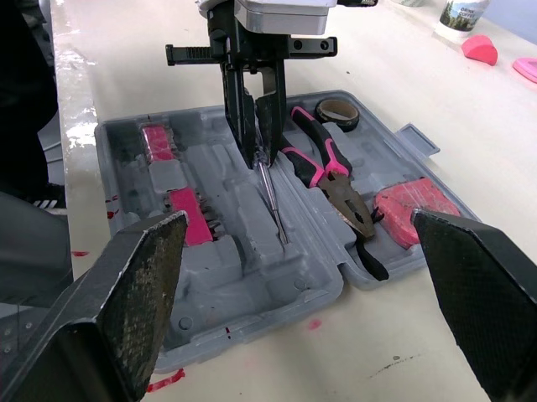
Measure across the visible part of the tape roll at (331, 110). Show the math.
Real size ≈ 4.3 cm
Opposite edges: (317, 104), (358, 121)
Size in the image = √((358 − 317)² + (121 − 104)²) = 44 px
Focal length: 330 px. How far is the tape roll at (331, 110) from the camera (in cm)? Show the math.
Distance = focal length × real size ÷ size in the image = 330 × 4.3 ÷ 44 = 32.2 cm
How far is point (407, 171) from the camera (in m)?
0.283
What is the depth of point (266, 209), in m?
0.229
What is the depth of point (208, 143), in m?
0.280
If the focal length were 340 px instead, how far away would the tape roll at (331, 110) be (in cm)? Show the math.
Distance = focal length × real size ÷ size in the image = 340 × 4.3 ÷ 44 = 33.2 cm
